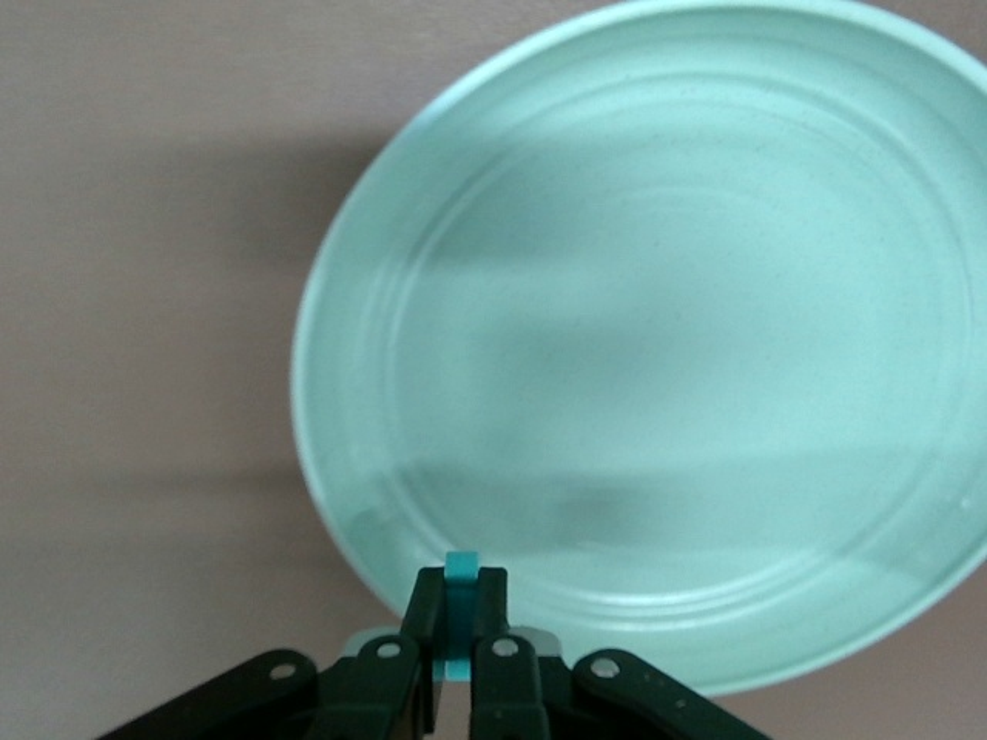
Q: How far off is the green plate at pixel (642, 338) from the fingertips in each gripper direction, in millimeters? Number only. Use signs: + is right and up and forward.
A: 50, 72, 6
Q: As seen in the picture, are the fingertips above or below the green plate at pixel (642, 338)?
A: below
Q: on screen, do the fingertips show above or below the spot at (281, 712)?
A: above
